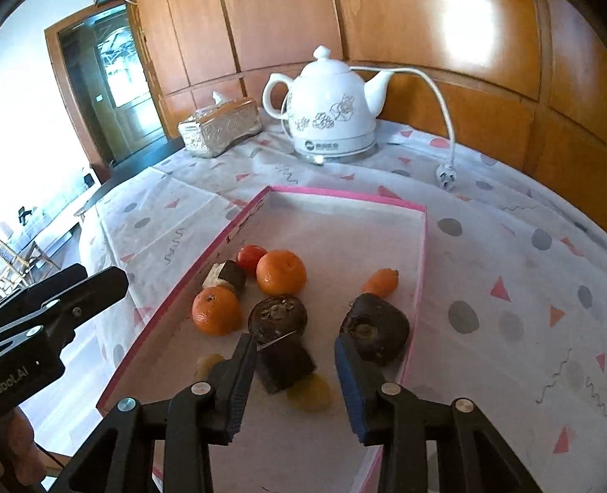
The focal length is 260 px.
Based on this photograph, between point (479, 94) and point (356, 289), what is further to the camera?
point (479, 94)

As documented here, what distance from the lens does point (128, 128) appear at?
299.2 cm

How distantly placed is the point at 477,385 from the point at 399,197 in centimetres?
23.3

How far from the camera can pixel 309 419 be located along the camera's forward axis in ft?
0.445

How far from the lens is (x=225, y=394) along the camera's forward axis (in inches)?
2.68

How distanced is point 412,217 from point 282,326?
16.9 centimetres

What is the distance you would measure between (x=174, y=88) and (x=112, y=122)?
314.6 cm

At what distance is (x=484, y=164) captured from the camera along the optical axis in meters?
0.325

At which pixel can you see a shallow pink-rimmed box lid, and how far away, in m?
(422, 248), 0.209 m

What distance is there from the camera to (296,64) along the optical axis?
508mm

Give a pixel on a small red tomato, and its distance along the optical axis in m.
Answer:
(251,257), 0.219 m

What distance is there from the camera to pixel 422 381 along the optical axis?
144mm

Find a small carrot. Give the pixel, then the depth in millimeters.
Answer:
(379, 282), 189 millimeters

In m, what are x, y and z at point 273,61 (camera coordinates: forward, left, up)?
(0.534, 0.073, 0.488)

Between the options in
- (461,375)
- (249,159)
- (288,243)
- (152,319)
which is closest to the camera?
(461,375)

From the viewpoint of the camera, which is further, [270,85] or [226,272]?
[270,85]

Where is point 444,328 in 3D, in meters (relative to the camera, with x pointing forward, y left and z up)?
(0.169, -0.111, -0.061)

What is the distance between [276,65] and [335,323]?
0.648 metres

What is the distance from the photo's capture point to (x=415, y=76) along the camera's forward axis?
350mm

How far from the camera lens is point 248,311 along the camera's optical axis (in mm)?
203

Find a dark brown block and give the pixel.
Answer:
(286,368)
